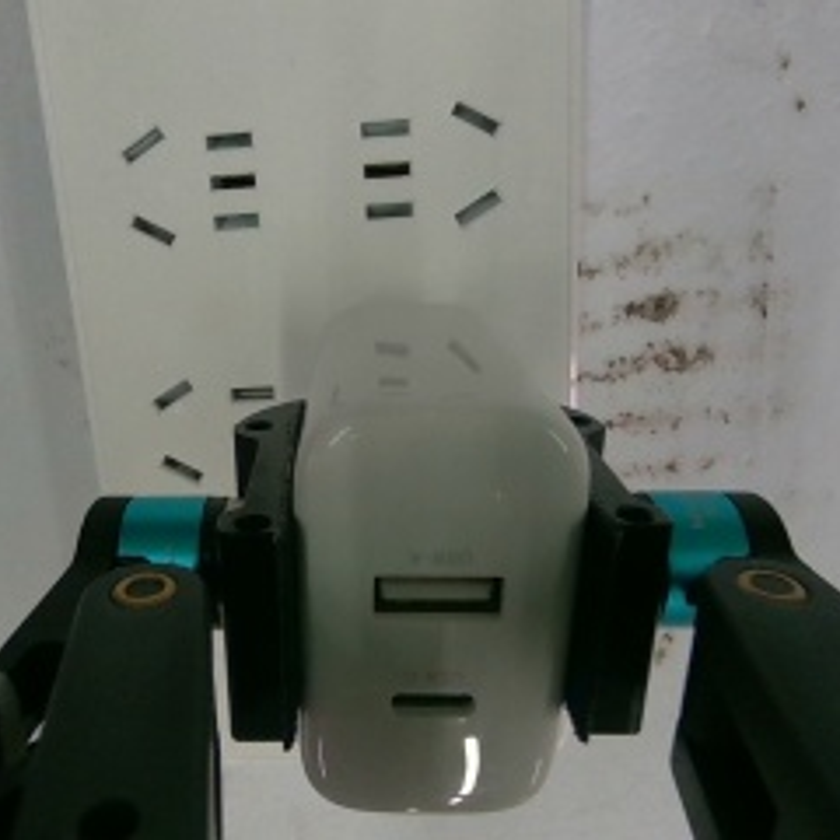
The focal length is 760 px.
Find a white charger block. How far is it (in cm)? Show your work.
Location: (442, 463)
Opposite edges: (306, 558), (575, 558)
Apparent span = 575 - 306 = 269 px
Real span ≈ 2.8 cm
Distance from the camera = focal length * real span / apparent span = 760 * 2.8 / 269 = 7.9 cm
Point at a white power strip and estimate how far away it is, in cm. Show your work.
Location: (309, 148)
Opposite edges: (64, 246), (568, 246)
Apparent span = 568 - 64 = 504 px
Real span ≈ 8.4 cm
Distance from the camera = focal length * real span / apparent span = 760 * 8.4 / 504 = 12.7 cm
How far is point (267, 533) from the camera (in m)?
0.08
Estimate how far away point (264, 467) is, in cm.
8.8
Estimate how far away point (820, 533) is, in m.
0.16
